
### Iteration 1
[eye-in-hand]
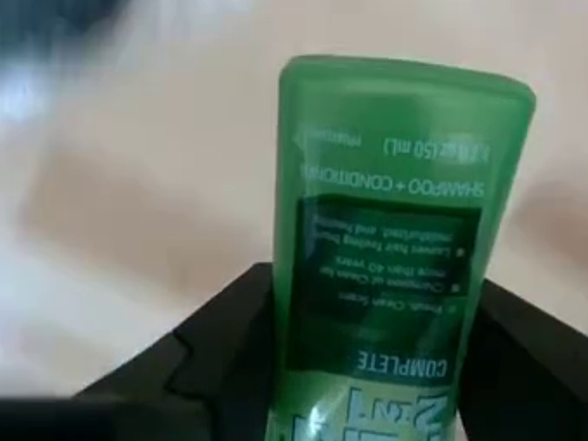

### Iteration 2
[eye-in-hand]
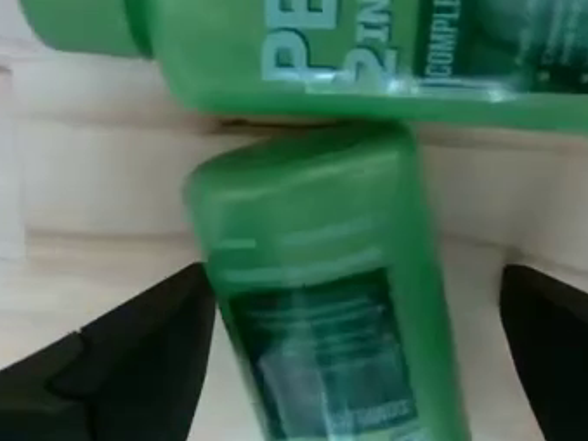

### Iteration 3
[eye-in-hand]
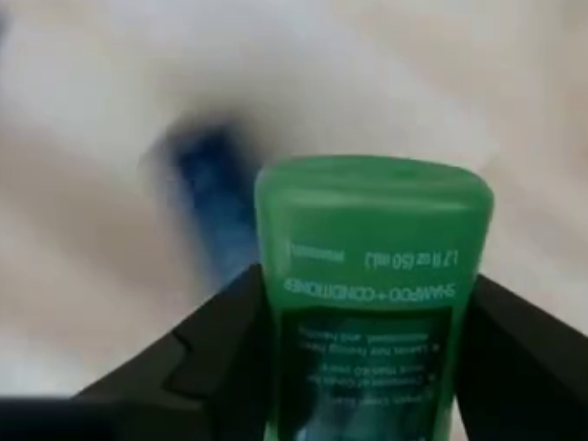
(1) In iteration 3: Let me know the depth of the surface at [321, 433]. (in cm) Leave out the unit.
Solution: 8.4

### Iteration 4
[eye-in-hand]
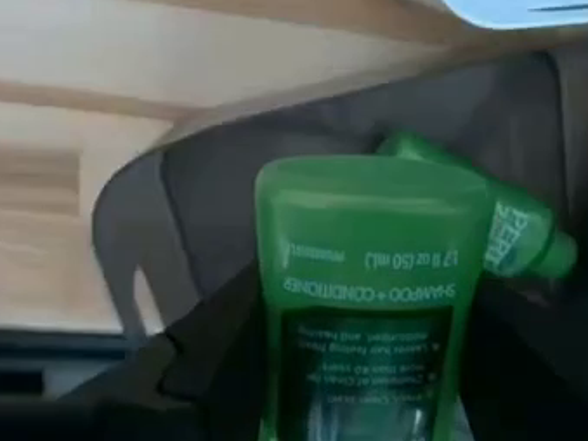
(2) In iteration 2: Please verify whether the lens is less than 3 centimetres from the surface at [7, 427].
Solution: No.
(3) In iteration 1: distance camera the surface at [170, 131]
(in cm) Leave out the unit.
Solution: 18.3

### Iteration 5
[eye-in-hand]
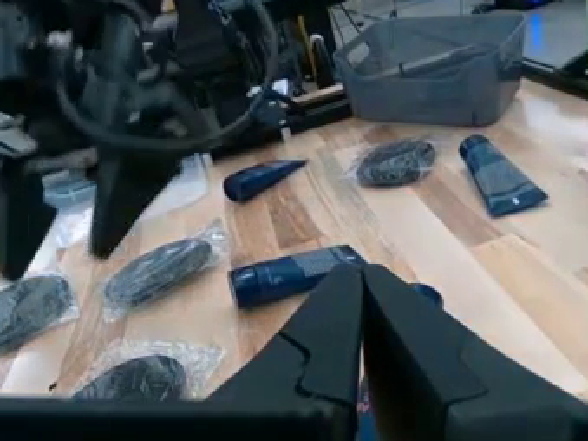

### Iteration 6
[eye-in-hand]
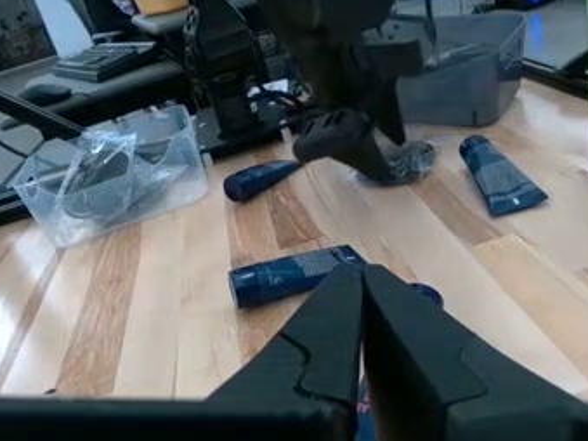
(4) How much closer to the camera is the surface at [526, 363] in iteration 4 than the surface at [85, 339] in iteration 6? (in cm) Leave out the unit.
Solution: 38.1
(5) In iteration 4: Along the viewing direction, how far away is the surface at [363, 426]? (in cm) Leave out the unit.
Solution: 8.2
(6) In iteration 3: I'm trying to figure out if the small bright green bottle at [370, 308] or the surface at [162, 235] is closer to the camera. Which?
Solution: small bright green bottle at [370, 308]
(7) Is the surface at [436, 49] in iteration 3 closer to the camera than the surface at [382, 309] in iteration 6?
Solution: No.
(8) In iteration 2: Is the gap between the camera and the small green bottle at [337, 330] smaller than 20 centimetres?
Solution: Yes.
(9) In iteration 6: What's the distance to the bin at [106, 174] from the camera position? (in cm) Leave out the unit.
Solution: 63.0
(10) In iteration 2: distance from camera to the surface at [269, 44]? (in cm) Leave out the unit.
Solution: 6.9
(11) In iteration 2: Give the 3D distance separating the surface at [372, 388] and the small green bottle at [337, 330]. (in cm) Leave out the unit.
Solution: 1.2
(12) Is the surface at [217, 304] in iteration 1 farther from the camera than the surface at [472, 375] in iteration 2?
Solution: No.
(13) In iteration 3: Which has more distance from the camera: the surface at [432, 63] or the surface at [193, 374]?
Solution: surface at [432, 63]
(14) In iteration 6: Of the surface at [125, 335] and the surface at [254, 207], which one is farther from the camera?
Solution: surface at [254, 207]
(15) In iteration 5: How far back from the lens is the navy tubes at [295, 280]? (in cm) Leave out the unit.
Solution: 42.3
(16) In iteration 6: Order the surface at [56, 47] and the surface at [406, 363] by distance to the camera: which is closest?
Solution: surface at [406, 363]
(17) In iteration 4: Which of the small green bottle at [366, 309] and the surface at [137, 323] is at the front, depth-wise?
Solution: small green bottle at [366, 309]
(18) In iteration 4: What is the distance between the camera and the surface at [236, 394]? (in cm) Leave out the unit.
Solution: 7.5
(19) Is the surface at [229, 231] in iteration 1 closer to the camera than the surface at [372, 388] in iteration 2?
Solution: No.
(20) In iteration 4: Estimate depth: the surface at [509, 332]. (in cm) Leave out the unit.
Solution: 7.8
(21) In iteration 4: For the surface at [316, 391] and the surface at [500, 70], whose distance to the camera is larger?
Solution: surface at [500, 70]
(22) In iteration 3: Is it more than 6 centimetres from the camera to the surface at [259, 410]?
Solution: Yes.
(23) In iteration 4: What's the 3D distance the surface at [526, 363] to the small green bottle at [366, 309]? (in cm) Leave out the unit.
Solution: 2.2
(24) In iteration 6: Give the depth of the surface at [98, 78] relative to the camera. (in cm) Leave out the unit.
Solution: 115.5
